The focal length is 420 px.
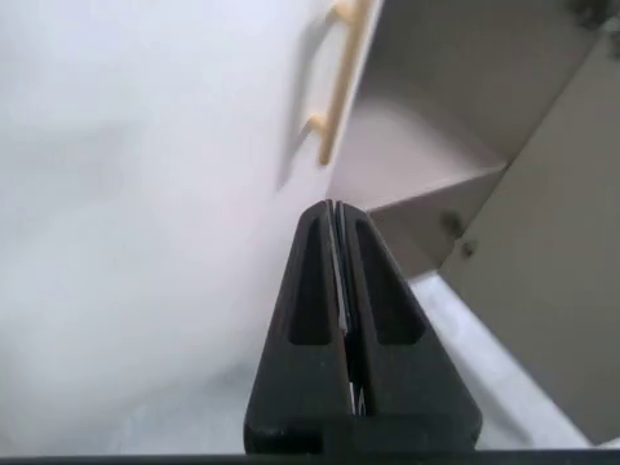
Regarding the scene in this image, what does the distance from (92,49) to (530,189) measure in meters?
0.63

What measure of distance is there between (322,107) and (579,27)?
1.328ft

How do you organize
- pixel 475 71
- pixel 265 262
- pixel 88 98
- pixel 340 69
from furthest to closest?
pixel 475 71, pixel 265 262, pixel 340 69, pixel 88 98

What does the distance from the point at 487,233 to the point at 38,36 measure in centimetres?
70.7

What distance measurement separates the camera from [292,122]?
0.34 meters

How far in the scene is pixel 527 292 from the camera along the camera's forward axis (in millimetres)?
722

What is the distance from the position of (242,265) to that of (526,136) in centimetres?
46.9

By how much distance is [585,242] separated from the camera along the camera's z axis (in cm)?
61.7

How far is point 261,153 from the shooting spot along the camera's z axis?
0.34m

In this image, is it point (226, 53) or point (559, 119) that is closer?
point (226, 53)

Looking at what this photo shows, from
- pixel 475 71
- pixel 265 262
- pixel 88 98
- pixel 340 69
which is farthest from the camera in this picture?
pixel 475 71

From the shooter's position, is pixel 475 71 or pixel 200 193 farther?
pixel 475 71

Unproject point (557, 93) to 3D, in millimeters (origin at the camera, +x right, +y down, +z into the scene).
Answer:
(338, -190, 580)

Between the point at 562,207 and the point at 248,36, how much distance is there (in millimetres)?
556

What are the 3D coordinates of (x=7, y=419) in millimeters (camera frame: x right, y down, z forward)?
(-331, 204, 450)

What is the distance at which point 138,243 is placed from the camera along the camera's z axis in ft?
1.12

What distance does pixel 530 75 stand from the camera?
0.60m

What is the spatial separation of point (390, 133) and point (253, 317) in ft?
1.18

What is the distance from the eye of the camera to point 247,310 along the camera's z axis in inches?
22.90

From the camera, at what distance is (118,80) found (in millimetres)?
229

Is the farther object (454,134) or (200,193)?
(454,134)

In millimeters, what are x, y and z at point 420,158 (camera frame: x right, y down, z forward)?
(168, -113, 647)

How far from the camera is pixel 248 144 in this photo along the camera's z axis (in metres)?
0.33
